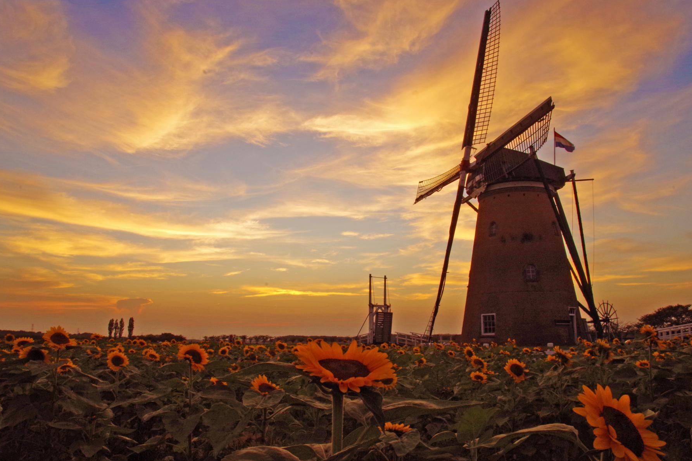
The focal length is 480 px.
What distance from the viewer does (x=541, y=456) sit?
4185 millimetres

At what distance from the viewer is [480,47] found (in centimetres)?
2499

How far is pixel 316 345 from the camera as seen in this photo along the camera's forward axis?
61.7 inches

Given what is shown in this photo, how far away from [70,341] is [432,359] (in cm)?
599

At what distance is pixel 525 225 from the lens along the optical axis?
2232cm

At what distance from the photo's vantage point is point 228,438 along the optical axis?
236cm

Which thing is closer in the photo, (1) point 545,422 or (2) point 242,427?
(2) point 242,427

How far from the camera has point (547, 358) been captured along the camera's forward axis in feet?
22.1

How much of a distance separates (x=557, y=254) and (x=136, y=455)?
21204mm

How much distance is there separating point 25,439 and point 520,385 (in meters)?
4.64

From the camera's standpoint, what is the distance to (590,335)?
74.2 feet

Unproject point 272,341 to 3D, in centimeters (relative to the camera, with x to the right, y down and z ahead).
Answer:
(-309, 469, 1993)

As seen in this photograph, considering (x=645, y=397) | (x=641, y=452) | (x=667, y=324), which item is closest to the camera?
(x=641, y=452)

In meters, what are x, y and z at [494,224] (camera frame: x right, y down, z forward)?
(7.24, -0.27, 23.08)

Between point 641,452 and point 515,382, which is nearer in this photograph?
point 641,452

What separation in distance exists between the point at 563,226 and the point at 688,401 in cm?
1964

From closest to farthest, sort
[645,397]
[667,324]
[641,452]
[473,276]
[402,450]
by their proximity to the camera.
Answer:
[641,452], [402,450], [645,397], [473,276], [667,324]

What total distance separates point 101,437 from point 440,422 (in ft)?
9.77

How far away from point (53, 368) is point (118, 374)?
1191mm

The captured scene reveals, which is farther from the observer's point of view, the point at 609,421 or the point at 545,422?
the point at 545,422

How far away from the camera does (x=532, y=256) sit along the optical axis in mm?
22078

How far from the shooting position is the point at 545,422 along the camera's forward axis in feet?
14.5

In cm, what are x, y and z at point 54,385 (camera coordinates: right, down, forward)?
(-215, 114, 350)
